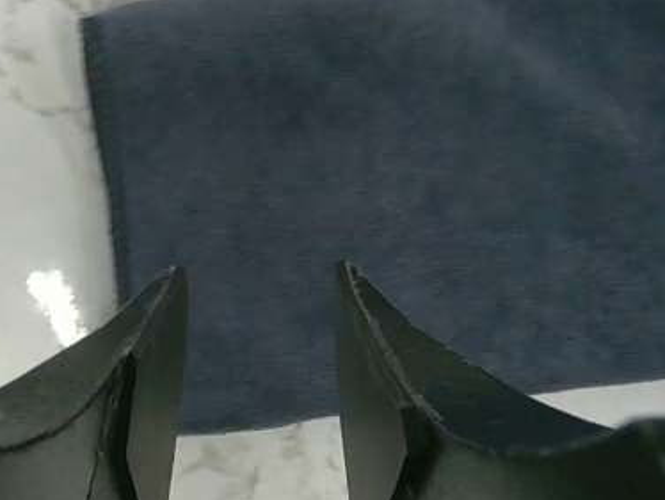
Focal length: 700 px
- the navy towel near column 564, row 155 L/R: Right
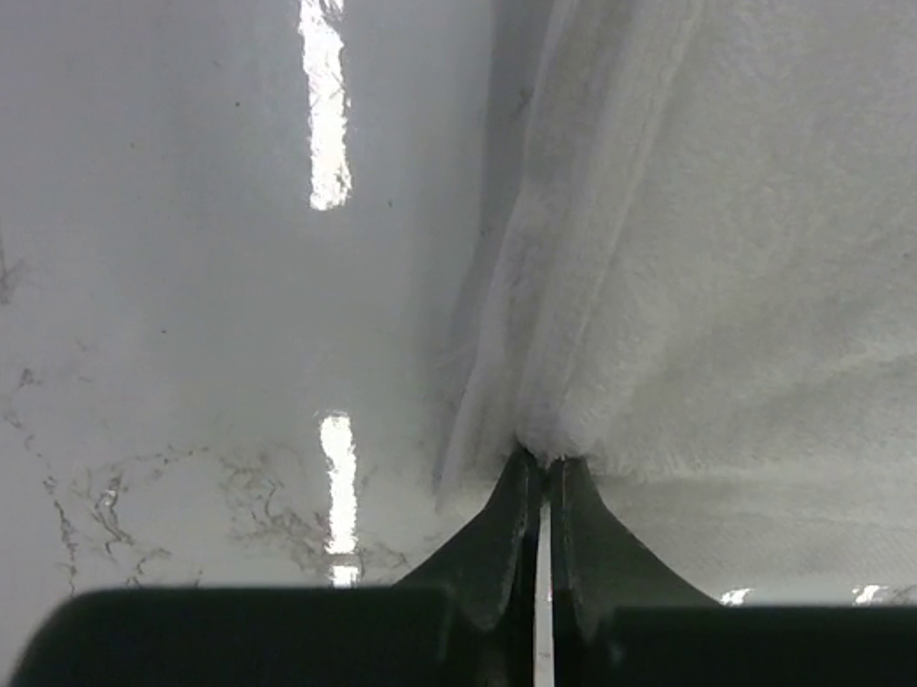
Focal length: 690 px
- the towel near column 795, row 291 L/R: Right
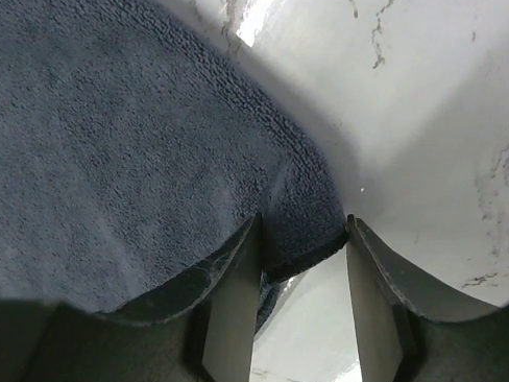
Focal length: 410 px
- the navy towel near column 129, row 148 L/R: Left
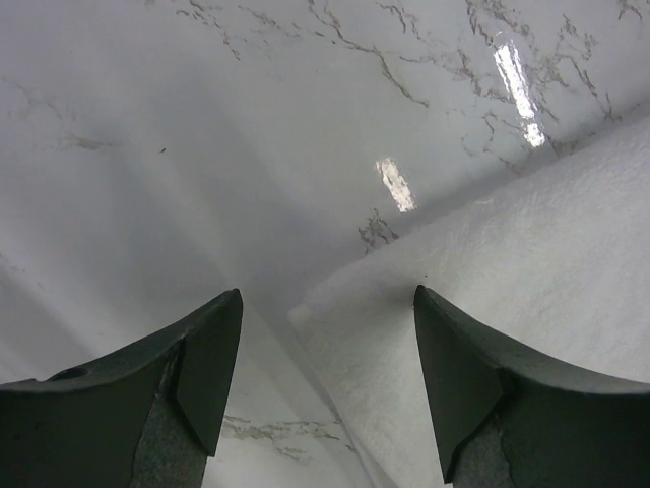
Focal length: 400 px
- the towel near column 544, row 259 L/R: Right
